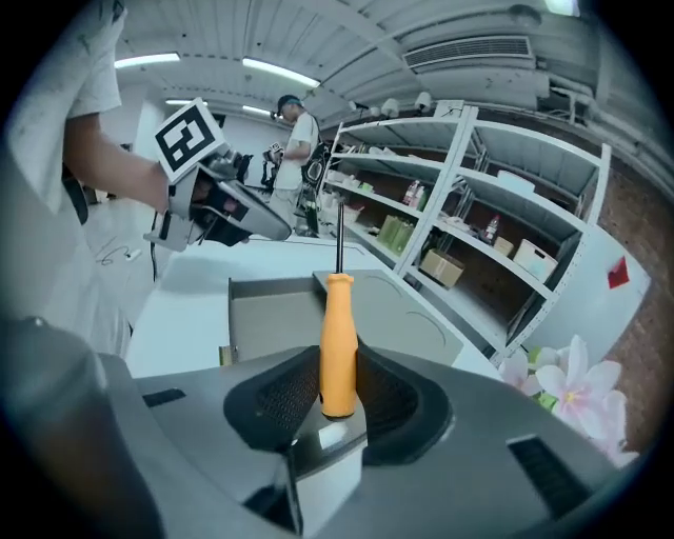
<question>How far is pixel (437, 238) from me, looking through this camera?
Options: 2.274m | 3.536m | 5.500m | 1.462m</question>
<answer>1.462m</answer>
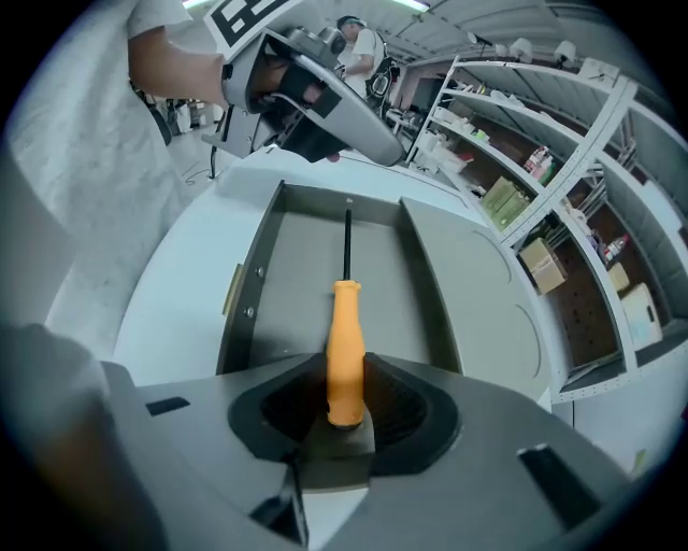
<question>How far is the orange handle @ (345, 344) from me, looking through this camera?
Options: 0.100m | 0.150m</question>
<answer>0.100m</answer>
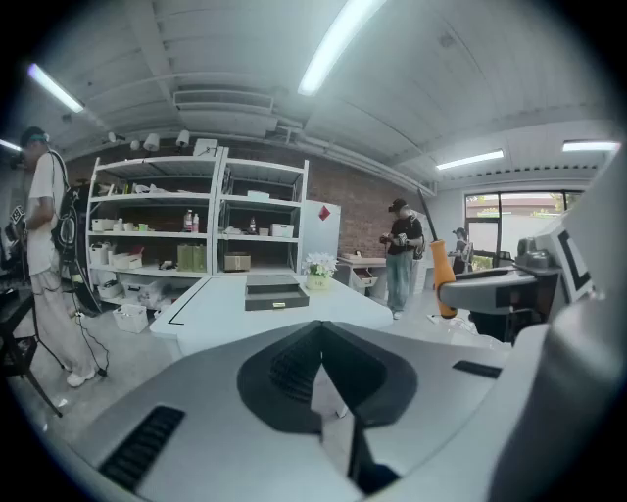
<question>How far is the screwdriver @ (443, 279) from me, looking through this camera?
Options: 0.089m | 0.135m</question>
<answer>0.135m</answer>
